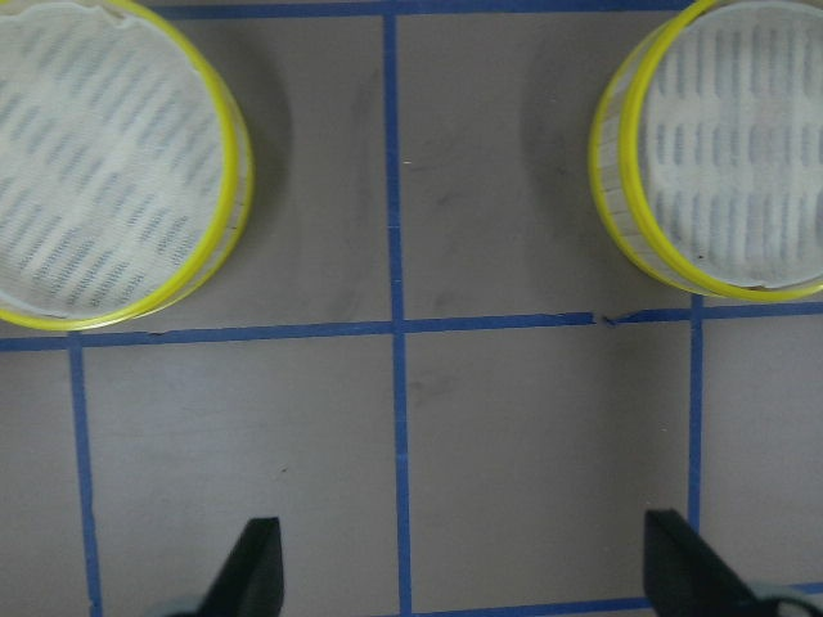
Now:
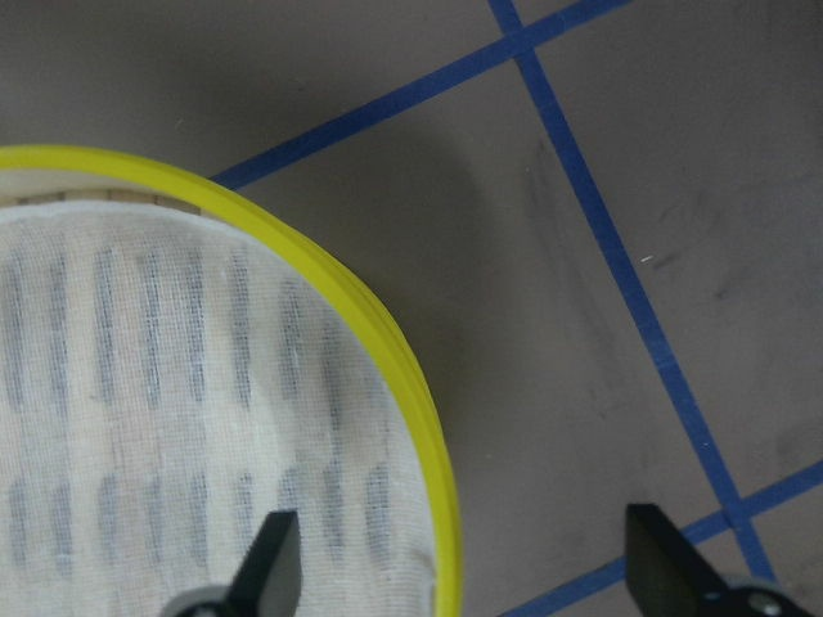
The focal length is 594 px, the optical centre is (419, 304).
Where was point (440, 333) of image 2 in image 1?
[275, 153]
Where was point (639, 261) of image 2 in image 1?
[403, 163]
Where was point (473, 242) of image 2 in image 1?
[315, 110]
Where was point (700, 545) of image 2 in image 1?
[371, 333]
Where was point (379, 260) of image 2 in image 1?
[258, 97]
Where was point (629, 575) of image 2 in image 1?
on the gripper
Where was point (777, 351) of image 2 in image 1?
[458, 246]
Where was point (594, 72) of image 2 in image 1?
[423, 45]
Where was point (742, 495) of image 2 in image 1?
[406, 316]
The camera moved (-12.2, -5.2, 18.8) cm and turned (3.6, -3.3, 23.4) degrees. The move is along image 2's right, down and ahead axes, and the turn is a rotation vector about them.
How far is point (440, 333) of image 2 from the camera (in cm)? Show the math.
In image 1: (275, 153)
Lens distortion: small
With the camera's turn undone = (275, 153) rotated by (-3.6, 3.3, -23.4) degrees = (272, 254)
Parallax in x = 272 - 440 = -168 px
Pixels from centre = 272 - 419 = -147 px
Depth = (focal length * move right - pixels from centre * move ahead) / parallax = (594 * (-12.2) - (-147) * 18.8) / (-168) = (-7246.8 - (-2763.6)) / (-168) = -4483.2 / (-168) = 26.7 cm
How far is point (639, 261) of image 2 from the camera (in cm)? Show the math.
In image 1: (403, 163)
Lens distortion: small
With the camera's turn undone = (403, 163) rotated by (-3.6, 3.3, -23.4) degrees = (390, 212)
Parallax in x = 390 - 639 = -249 px
Pixels from centre = 390 - 419 = -29 px
Depth = (focal length * move right - pixels from centre * move ahead) / parallax = (594 * (-12.2) - (-29) * 18.8) / (-249) = (-7246.8 - (-545.2)) / (-249) = -6701.6 / (-249) = 26.9 cm
